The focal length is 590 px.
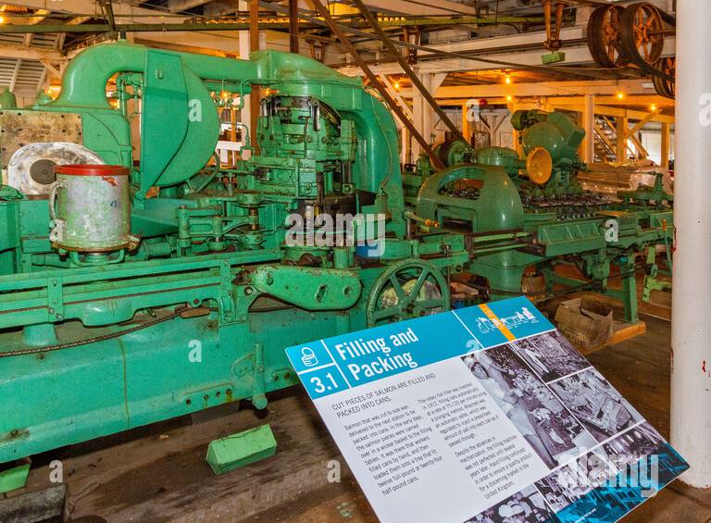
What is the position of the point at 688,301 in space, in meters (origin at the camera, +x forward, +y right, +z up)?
(2.74, 1.52, -0.19)

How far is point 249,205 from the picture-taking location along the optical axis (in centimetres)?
286

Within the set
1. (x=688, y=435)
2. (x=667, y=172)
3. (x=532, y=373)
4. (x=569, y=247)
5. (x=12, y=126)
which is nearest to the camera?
(x=532, y=373)

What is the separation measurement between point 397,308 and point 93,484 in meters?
1.78

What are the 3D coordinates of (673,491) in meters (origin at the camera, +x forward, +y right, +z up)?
(2.85, 1.53, -1.11)

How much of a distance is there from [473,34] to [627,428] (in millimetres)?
7818

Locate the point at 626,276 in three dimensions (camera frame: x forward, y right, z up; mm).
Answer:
(5528, 2511, -143)

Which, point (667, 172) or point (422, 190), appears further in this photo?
point (667, 172)

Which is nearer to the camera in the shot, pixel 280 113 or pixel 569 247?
pixel 280 113

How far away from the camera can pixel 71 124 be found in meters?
2.51

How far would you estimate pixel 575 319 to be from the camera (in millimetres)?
5241

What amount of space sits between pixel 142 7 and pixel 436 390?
764 centimetres

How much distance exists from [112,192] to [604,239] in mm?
4298

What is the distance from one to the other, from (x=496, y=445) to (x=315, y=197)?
5.93 ft

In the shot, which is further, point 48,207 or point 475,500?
point 48,207

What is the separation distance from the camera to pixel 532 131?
20.2 ft

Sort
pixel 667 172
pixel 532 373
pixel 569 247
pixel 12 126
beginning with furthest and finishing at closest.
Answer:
pixel 667 172, pixel 569 247, pixel 12 126, pixel 532 373

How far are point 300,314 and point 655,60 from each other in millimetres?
5918

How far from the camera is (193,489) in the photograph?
9.11 ft

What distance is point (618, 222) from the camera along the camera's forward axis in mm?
5271

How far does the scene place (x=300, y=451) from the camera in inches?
125

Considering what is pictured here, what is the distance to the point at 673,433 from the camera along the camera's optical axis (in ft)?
9.44

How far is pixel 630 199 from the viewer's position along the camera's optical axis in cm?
648
